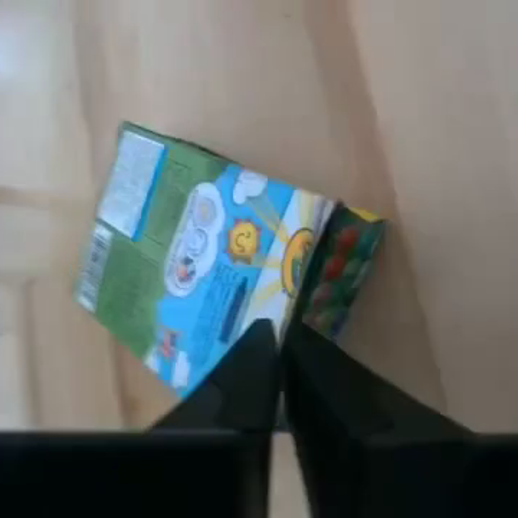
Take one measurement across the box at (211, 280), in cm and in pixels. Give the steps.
Actual size ≈ 6.7 cm
Opposite edges: (170, 387), (254, 173)
Apparent size = sqrt((254 - 170)^2 + (387 - 173)^2) = 230 px
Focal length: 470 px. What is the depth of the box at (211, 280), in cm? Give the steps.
Distance = focal length * actual size / apparent size = 470 * 6.7 / 230 = 13.7 cm
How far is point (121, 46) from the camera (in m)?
0.216
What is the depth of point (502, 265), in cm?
11.1
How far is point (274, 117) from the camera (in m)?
0.157
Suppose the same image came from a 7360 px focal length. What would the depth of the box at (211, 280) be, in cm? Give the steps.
Distance = focal length * actual size / apparent size = 7360 * 6.7 / 230 = 214.4 cm
